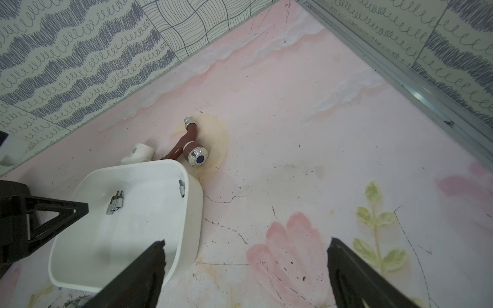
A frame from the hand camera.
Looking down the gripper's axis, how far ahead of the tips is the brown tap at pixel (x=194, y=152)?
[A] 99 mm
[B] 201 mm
B
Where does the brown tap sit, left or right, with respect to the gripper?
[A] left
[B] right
A
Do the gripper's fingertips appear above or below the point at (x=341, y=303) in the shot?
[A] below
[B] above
B
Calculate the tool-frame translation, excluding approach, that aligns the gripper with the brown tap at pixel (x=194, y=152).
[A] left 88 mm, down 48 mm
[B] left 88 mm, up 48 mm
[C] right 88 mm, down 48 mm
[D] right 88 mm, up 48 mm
A
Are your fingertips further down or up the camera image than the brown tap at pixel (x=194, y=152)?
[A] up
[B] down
B
